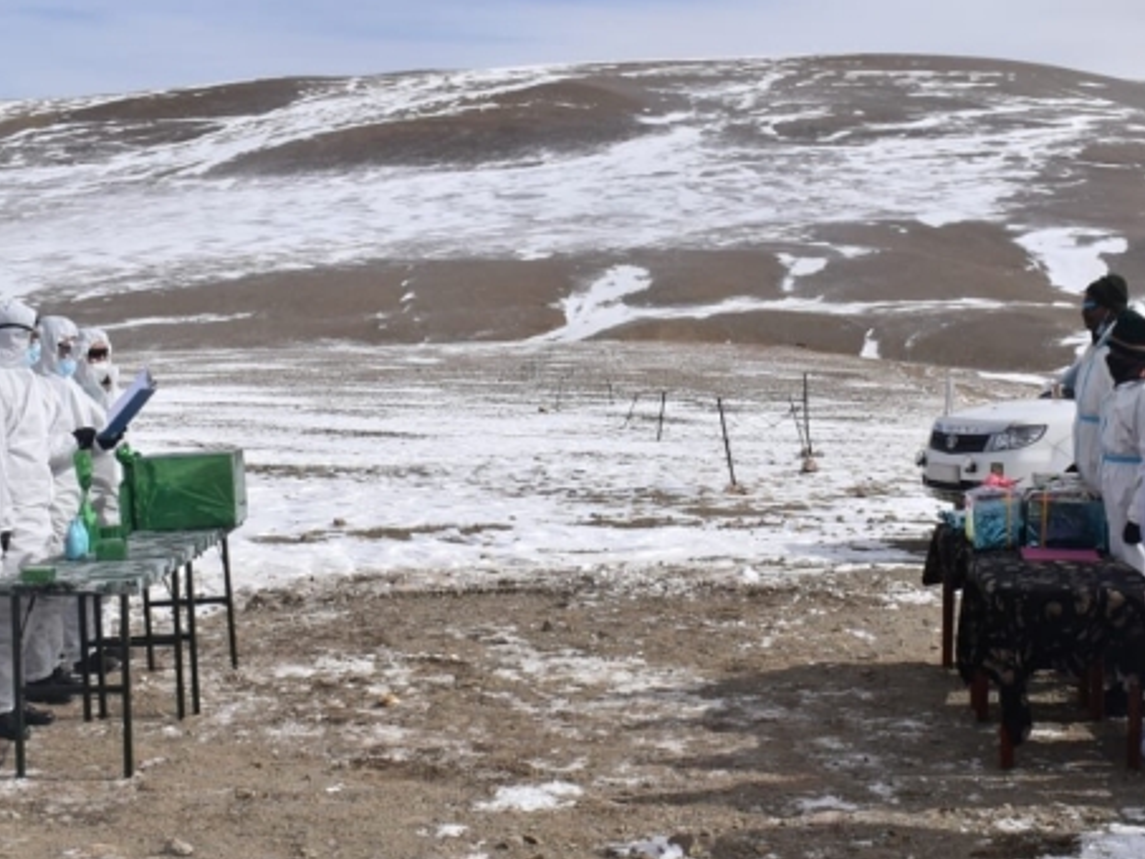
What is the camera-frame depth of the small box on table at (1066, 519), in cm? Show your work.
Edges: (1024, 522), (1106, 522)
Physical size parallel to the image plane ~ 38.7 cm
Apparent size = 1106 - 1024 = 82 px
Focal length ~ 1720 px
Depth = focal length * physical size / apparent size = 1720 * 38.7 / 82 = 811.8 cm
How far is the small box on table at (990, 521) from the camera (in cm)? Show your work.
Edges: (985, 485), (985, 550)
Physical size parallel to the image plane ~ 31.3 cm
Apparent size = 550 - 485 = 65 px
Depth = focal length * physical size / apparent size = 1720 * 31.3 / 65 = 828.2 cm
